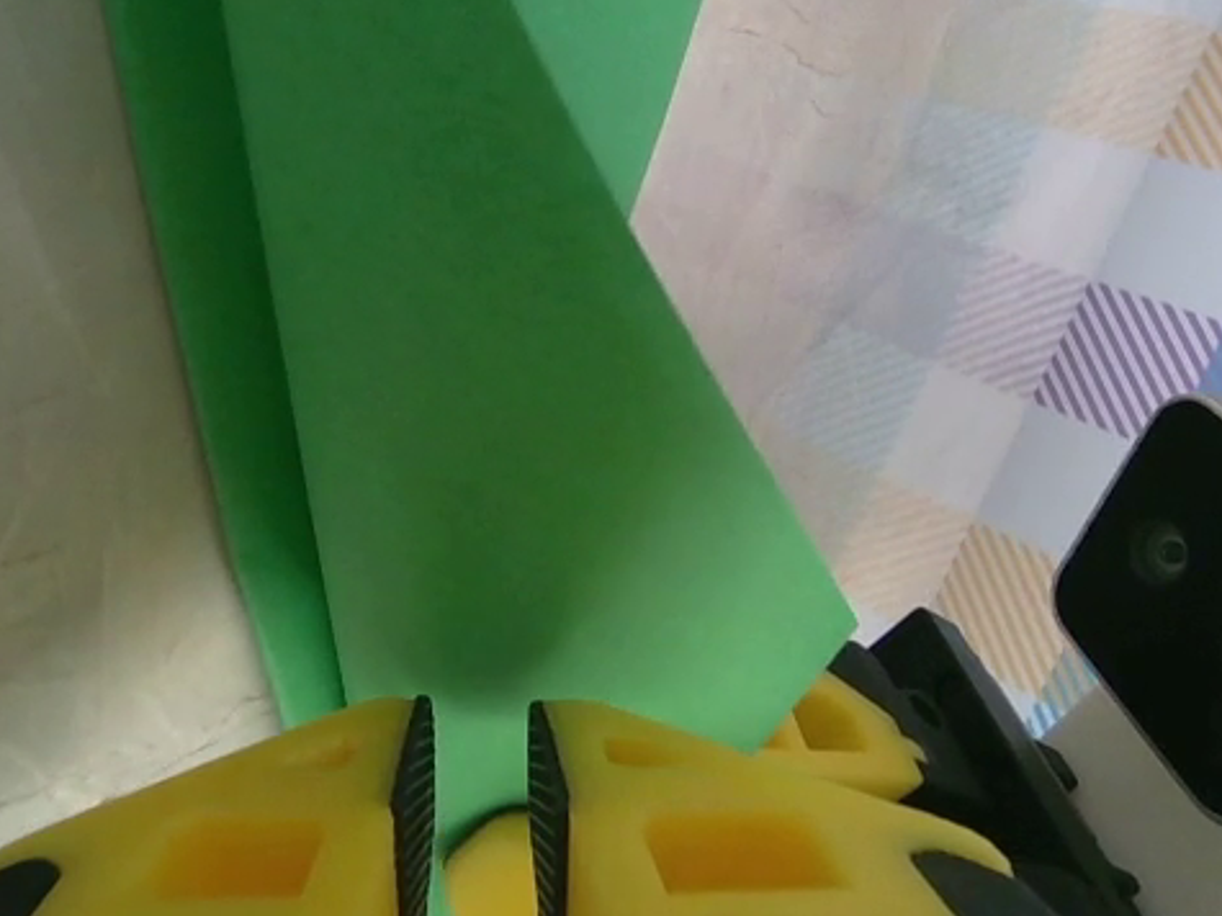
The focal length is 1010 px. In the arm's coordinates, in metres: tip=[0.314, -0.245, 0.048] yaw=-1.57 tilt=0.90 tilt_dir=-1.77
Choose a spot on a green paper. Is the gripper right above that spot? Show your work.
Green paper: pixel (546, 505)
Where the gripper would land: (342, 655)
Error right in the image ~ 0.014 m
Error up in the image ~ 0.019 m
Image right, in the arm's axes = (cos(yaw), sin(yaw)) = (cos(-1.57), sin(-1.57)) = (0.001, -1.000)
Image up, in the arm's axes = (-sin(yaw), cos(yaw)) = (1.000, 0.001)
Move = error right * image right + error up * image up = 0.014 * (0.001, -1.000) + 0.019 * (1.000, 0.001) = (0.019, -0.014) m
Target = tip + move = (0.314, -0.245) + (0.019, -0.014) = (0.333, -0.259) m
Length of the move = sqrt(0.019**2 + (-0.014)**2) = 0.024 m
Lined up (within 0.02 m)? 0.024 >= 0.02, so no
